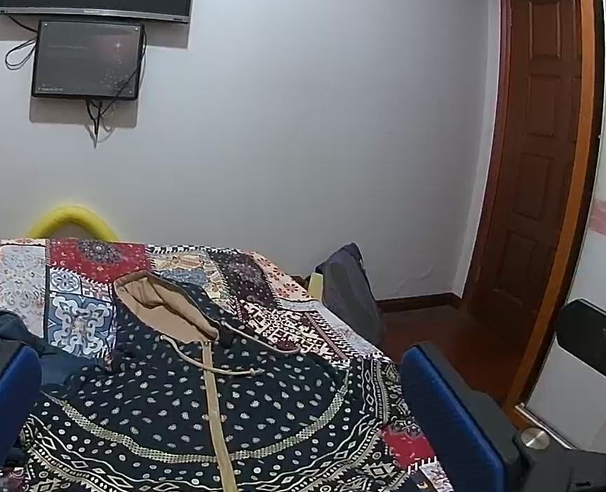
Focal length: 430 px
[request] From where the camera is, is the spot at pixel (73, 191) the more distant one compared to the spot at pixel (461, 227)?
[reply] No
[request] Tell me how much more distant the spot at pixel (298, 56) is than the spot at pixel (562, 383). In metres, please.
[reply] 0.45 m
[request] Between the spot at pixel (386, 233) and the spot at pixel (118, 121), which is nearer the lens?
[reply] The spot at pixel (118, 121)
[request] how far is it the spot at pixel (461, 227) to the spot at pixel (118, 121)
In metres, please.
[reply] 1.94 m
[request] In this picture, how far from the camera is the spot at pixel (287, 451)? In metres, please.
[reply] 0.48 m
